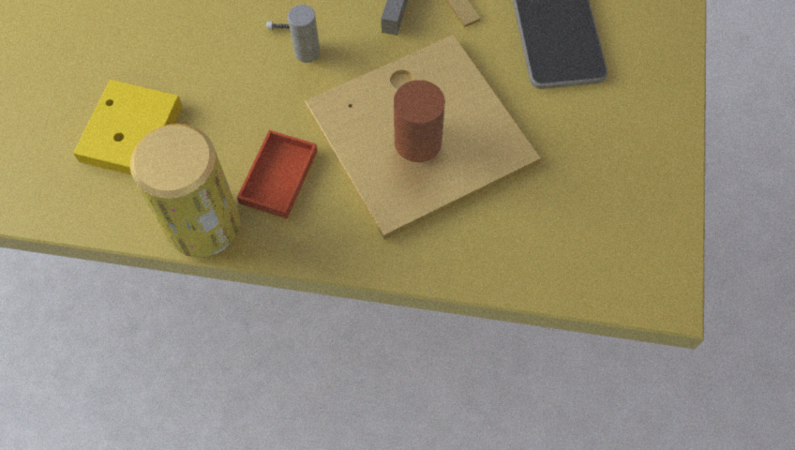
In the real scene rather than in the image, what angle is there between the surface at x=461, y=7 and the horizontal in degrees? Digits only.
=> 0
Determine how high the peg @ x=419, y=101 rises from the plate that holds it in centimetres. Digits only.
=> 6.6
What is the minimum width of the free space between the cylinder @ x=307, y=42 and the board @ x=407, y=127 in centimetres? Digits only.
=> 4.4
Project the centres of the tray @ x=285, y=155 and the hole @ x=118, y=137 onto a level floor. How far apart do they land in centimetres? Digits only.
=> 15.1
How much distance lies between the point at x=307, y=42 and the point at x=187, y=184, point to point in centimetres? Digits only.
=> 23.2
